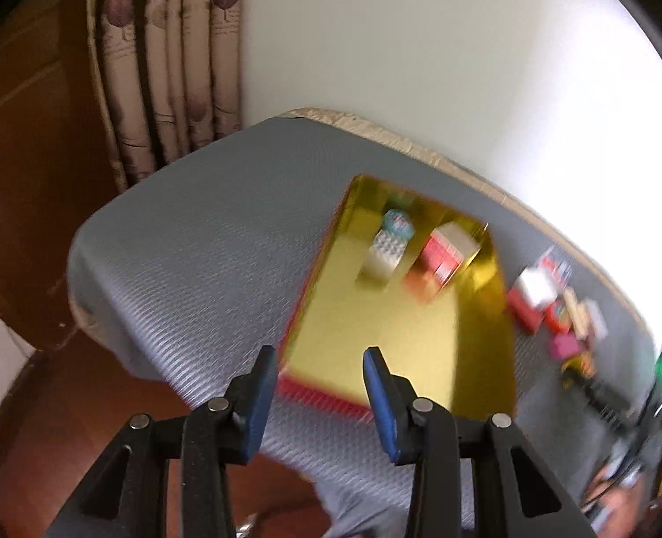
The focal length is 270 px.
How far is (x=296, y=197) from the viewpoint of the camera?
33.8 cm

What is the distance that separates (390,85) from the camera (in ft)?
1.579

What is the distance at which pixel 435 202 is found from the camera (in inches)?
12.09

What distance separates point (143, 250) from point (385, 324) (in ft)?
0.874

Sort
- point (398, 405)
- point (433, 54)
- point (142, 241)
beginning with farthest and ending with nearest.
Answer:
point (433, 54) > point (142, 241) > point (398, 405)

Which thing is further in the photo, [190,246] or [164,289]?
[190,246]

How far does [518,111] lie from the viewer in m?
0.373

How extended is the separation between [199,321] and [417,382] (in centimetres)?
19.7

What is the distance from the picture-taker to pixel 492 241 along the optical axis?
26.9 cm

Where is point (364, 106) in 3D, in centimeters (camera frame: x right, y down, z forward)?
(8.0, -37.4, 54.6)

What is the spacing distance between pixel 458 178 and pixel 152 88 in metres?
0.738

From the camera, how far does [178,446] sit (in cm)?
5.9

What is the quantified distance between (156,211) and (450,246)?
349mm

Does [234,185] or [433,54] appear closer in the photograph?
[234,185]

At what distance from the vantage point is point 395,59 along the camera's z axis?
43.2cm

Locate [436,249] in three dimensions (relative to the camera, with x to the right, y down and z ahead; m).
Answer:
(0.114, -0.021, 0.277)

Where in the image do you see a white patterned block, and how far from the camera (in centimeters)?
[387,244], 26.8 centimeters

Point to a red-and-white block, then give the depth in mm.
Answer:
(446, 252), 268 mm

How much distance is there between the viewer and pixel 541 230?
417mm
